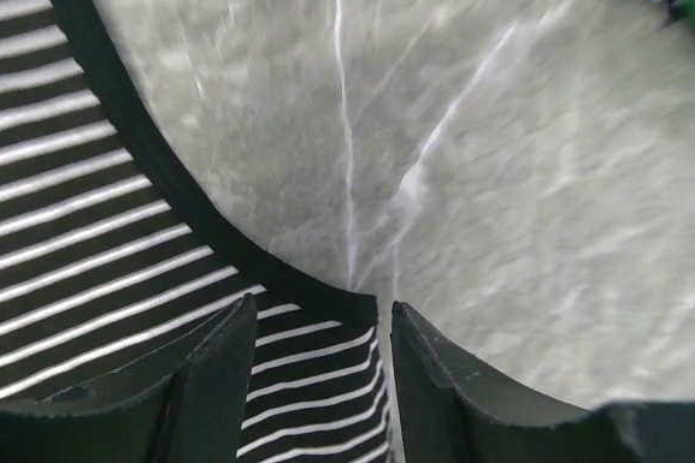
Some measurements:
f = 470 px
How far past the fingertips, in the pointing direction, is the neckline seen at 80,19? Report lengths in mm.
Counting only the direction the gripper points, the neckline seen at 80,19 is ahead of the jaw tips by 60 mm.

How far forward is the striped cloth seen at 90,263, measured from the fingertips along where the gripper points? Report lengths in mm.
The forward offset of the striped cloth seen at 90,263 from the gripper's fingertips along the gripper's axis is 11 mm.

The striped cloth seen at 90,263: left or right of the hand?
From the hand's current position, the striped cloth seen at 90,263 is to the left.

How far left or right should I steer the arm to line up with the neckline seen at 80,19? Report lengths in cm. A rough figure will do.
I need to move sideways to line up with the neckline seen at 80,19, and the move is 7 cm left.

